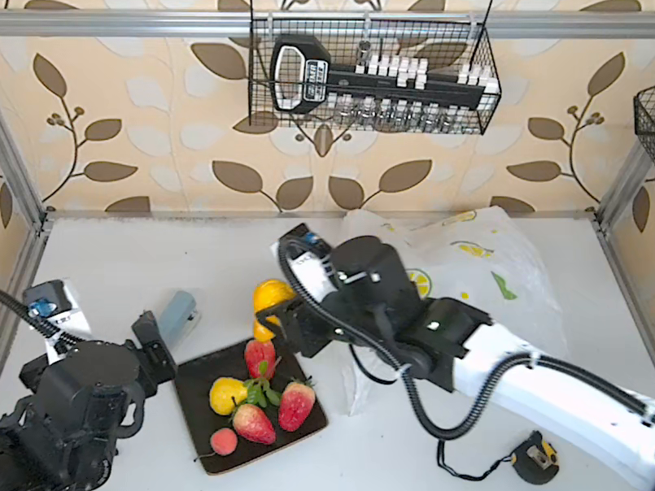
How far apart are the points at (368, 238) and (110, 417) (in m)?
0.319
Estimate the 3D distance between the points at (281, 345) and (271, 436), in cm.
23.3
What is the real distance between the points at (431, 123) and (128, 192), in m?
0.634
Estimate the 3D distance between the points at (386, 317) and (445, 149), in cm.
65.3
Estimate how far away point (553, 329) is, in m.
0.953
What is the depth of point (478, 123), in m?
0.924
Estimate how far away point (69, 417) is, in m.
0.437
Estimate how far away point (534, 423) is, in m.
0.529
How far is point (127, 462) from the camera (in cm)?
90.1
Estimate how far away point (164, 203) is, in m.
1.236
